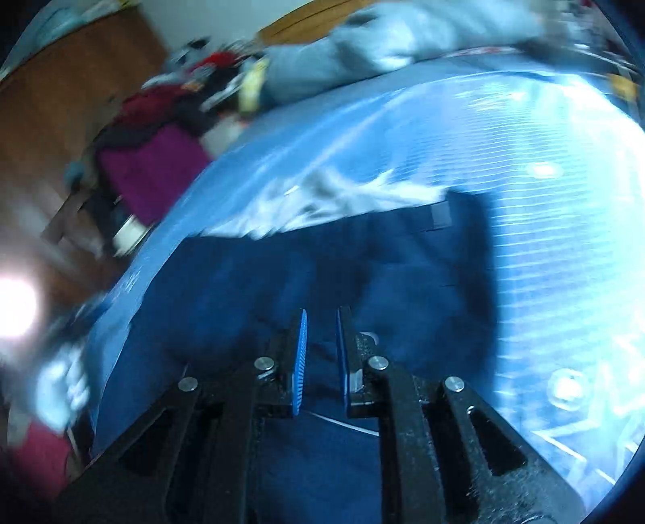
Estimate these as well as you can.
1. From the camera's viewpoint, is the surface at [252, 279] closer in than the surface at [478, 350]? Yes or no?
no
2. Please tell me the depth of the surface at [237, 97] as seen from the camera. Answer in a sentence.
The camera sees the surface at [237, 97] at a depth of 115.6 cm.
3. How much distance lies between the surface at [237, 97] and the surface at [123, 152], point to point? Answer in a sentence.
The surface at [123, 152] lies at a distance from the surface at [237, 97] of about 70.6 cm.
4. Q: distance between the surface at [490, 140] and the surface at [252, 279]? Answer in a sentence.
The actual distance between the surface at [490, 140] and the surface at [252, 279] is close to 36.6 cm.
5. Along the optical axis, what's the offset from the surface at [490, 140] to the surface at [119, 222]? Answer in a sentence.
Measured from the camera, the surface at [119, 222] sits behind the surface at [490, 140] by 64.3 cm.
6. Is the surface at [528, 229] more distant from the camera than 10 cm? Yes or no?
yes
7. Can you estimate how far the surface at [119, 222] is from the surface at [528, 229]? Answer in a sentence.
The Euclidean distance from the surface at [528, 229] to the surface at [119, 222] measures 135.5 cm.
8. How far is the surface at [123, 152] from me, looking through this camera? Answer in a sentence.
The surface at [123, 152] has a depth from the camera of 80.5 cm.
